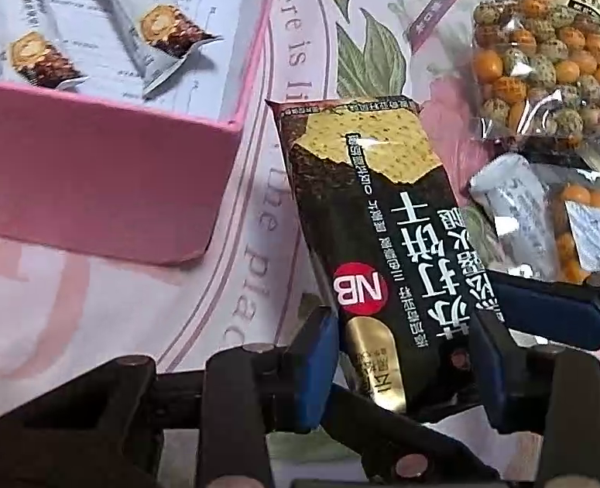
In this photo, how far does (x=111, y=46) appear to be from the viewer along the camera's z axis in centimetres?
27.7

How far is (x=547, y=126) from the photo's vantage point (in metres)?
0.288

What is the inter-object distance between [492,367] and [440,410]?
0.054 meters

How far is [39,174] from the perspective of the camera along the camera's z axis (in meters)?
0.175

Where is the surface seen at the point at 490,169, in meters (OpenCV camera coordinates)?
(0.100, -0.039, 0.291)

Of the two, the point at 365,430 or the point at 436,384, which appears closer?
the point at 365,430

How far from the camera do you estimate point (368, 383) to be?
15.7cm

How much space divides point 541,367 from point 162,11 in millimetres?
236

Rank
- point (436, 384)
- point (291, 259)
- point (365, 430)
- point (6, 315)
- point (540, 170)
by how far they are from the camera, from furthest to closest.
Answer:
point (540, 170) → point (291, 259) → point (6, 315) → point (436, 384) → point (365, 430)

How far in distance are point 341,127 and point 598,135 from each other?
0.197 m

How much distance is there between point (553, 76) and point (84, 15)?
262 millimetres

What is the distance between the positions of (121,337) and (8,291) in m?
0.052

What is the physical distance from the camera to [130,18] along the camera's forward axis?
0.260 m

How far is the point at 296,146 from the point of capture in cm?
18.9

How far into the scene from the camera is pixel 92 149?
16.0 centimetres

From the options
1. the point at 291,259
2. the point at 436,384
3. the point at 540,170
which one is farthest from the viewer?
the point at 540,170

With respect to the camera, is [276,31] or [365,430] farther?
[276,31]

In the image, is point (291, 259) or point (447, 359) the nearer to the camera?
point (447, 359)

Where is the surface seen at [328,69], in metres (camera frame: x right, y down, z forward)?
(0.014, -0.095, 0.306)

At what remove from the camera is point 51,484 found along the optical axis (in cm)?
6.3

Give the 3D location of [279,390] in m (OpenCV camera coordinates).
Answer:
(-0.004, 0.027, 0.105)

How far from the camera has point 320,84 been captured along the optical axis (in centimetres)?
30.1

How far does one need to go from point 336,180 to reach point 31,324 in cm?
13.8
